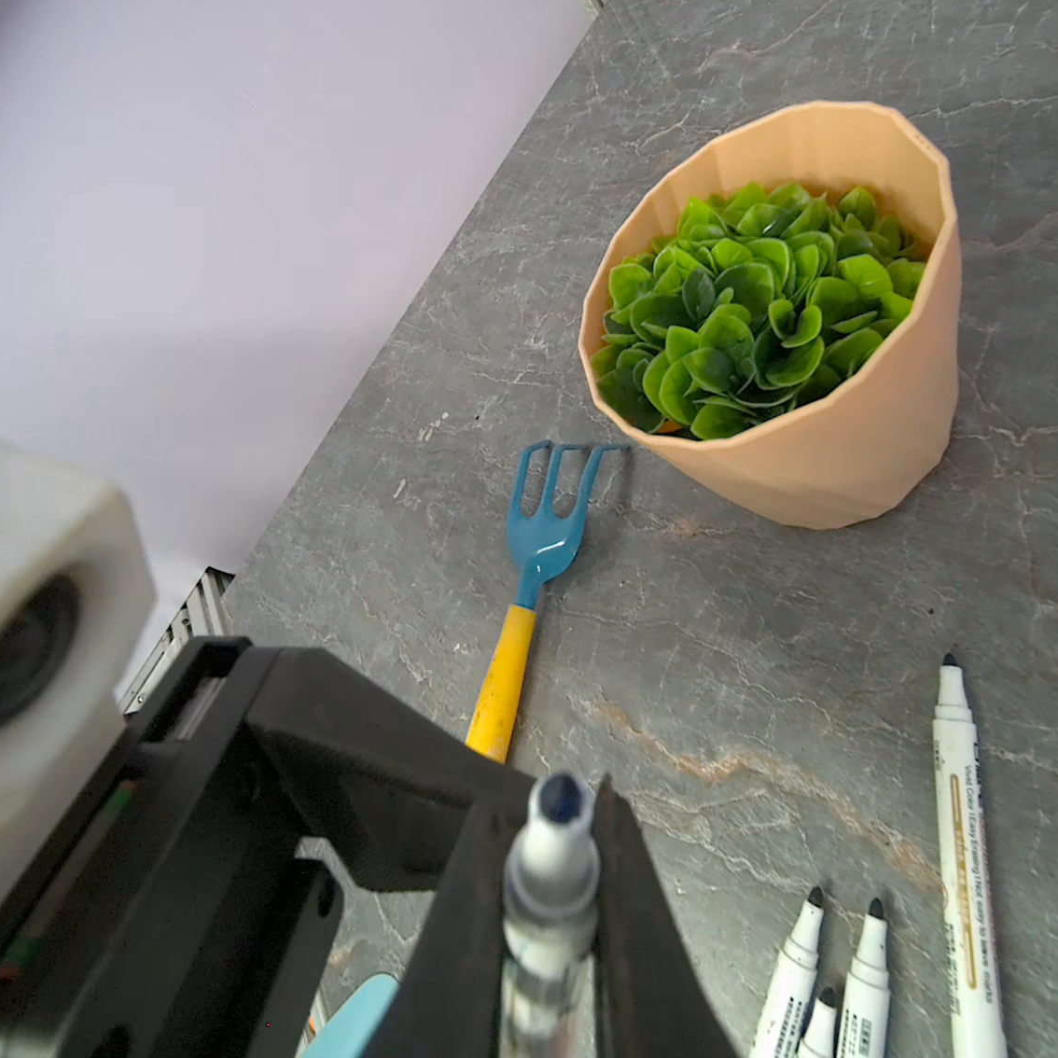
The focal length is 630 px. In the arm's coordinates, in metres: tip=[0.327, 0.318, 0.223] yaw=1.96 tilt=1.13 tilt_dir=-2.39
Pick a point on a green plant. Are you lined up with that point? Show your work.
Green plant: pixel (759, 301)
Spot straight below the gripper: (875, 858)
Error right in the image ≈ 0.030 m, ignoring height (the point only appears left of the landing spot because of the viewpoint)
Error up in the image ≈ 0.162 m
Image right, in the arm's axes = (cos(yaw), sin(yaw)) = (cos(1.96), sin(1.96)) = (-0.379, 0.925)
Image up, in the arm's axes = (-sin(yaw), cos(yaw)) = (-0.925, -0.379)
Move = error right × image right + error up × image up = 0.030 × (-0.379, 0.925) + 0.162 × (-0.925, -0.379) = (-0.161, -0.034) m
Target = tip + move = (0.327, 0.318) + (-0.161, -0.034) = (0.166, 0.284) m
Distance to move = √((-0.161)² + (-0.034)²) = 0.165 m
Lined up (within 0.02 m)? 0.165 ≥ 0.02, so no
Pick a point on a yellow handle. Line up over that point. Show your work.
Yellow handle: pixel (498, 702)
Spot straight below the gripper: (875, 858)
Error right in the image ≈ -0.174 m
Error up in the image ≈ 0.074 m
Image right, in the arm's axes = (cos(yaw), sin(yaw)) = (cos(1.96), sin(1.96)) = (-0.379, 0.925)
Image up, in the arm's axes = (-sin(yaw), cos(yaw)) = (-0.925, -0.379)
Move = error right × image right + error up × image up = -0.174 × (-0.379, 0.925) + 0.074 × (-0.925, -0.379) = (-0.003, -0.189) m
Target = tip + move = (0.327, 0.318) + (-0.003, -0.189) = (0.324, 0.129) m
Distance to move = √((-0.003)² + (-0.189)²) = 0.189 m
Already lined up (within 0.02 m)? 0.189 ≥ 0.02, so no
